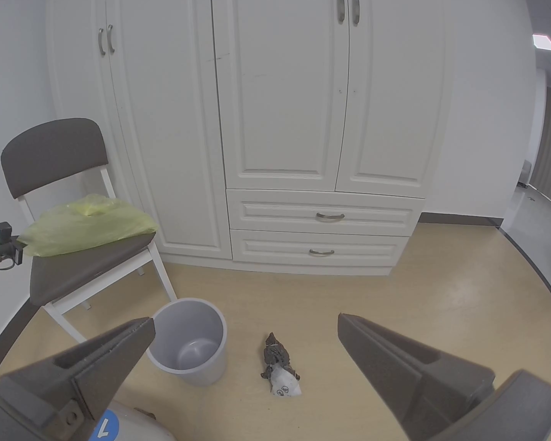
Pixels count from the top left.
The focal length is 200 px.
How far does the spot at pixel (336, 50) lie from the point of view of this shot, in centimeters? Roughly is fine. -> 47 centimeters.
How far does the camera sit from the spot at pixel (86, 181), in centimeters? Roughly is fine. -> 68 centimeters.
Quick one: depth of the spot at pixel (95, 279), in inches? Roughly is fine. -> 15 inches.
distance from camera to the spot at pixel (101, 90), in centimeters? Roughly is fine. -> 48 centimeters.
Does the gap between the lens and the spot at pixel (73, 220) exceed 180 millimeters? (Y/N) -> Y.
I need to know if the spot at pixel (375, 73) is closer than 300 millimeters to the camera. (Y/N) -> N.
